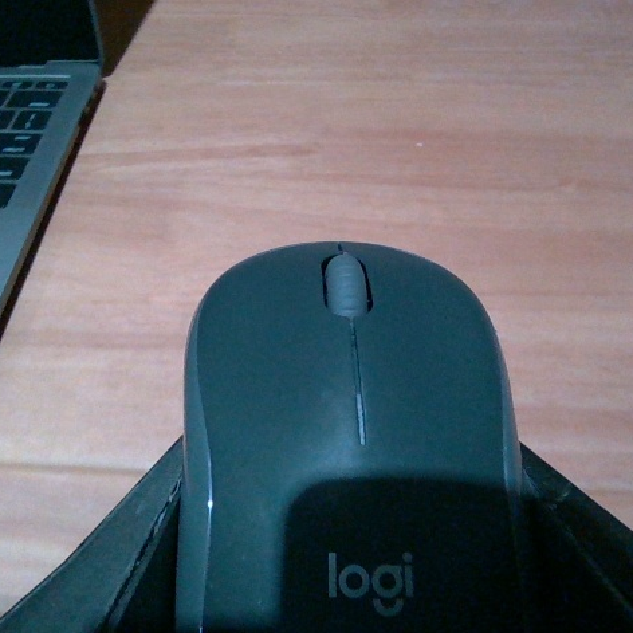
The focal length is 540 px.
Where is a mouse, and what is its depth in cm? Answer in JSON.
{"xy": [352, 502], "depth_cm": 7.2}
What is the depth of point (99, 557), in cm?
6.6
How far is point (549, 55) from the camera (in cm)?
33.0
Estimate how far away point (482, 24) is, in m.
0.352
